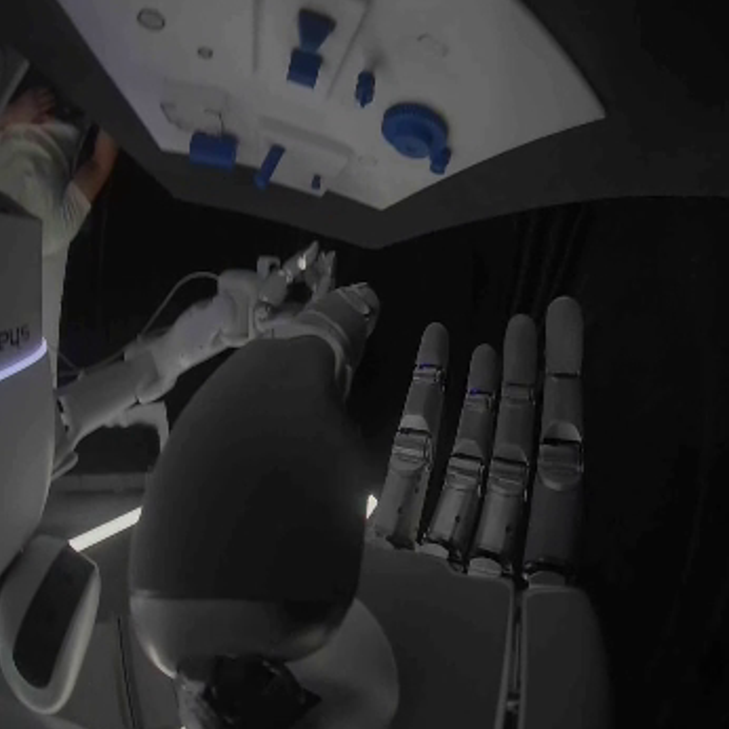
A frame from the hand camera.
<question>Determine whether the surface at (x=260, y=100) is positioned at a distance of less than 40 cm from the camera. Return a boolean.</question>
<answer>True</answer>
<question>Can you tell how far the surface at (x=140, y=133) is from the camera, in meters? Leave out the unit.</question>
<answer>0.291</answer>
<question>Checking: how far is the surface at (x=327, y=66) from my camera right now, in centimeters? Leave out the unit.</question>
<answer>17.0</answer>
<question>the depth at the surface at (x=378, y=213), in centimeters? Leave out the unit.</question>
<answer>50.7</answer>
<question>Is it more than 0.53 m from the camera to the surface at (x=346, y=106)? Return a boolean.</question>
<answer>False</answer>
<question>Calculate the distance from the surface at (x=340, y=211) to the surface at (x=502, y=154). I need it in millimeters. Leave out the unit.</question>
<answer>381</answer>
